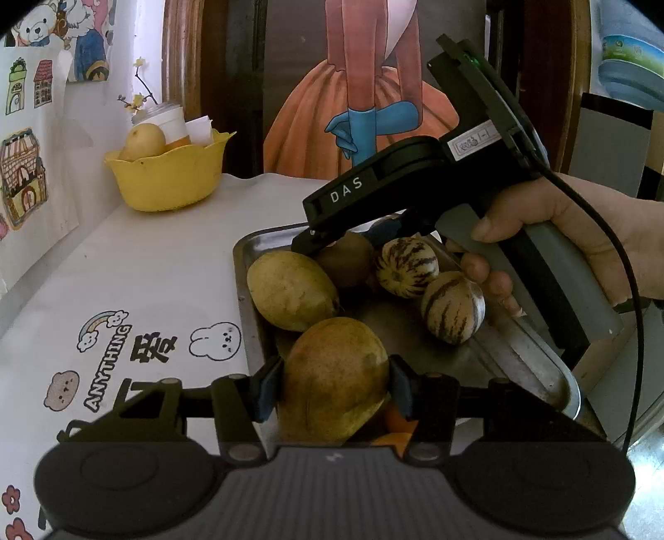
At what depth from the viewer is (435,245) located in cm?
30.0

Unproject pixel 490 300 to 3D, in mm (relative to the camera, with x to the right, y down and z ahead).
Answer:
(131, 11, 233)

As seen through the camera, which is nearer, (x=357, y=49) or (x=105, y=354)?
(x=105, y=354)

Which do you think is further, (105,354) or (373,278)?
(373,278)

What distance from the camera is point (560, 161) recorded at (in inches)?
22.23

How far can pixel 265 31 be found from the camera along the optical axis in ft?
1.72

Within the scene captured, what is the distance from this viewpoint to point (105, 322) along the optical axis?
20.8cm

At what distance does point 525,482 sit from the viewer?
42mm

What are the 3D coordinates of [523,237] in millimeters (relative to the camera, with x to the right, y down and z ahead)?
(90, -24, 126)

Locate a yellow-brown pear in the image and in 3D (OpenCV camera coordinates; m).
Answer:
[336, 378], at (0.001, 0.036, 0.119)

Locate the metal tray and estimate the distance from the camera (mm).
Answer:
(535, 365), 183 mm

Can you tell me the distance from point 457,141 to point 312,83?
2.197 ft

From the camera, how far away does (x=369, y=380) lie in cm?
12.2

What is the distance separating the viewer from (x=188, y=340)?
8.10 inches

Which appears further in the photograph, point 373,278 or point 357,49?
point 357,49

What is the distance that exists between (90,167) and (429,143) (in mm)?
462

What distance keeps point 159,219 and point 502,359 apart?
1.427 feet

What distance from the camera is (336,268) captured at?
0.770 feet

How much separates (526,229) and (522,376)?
11.5cm

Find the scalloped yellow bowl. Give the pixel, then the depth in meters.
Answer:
(168, 182), 0.352 meters
